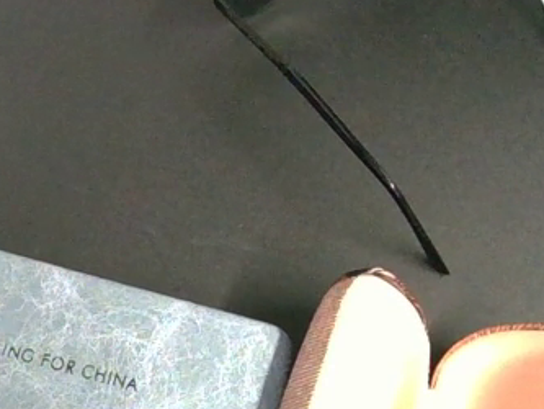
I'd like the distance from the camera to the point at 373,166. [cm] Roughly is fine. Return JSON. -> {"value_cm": 27}
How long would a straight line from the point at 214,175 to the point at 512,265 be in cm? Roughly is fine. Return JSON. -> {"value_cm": 12}
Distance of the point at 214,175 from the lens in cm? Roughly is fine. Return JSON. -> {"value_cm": 29}
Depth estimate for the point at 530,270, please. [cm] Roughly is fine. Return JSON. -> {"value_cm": 29}
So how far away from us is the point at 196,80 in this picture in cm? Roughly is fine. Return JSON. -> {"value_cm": 31}
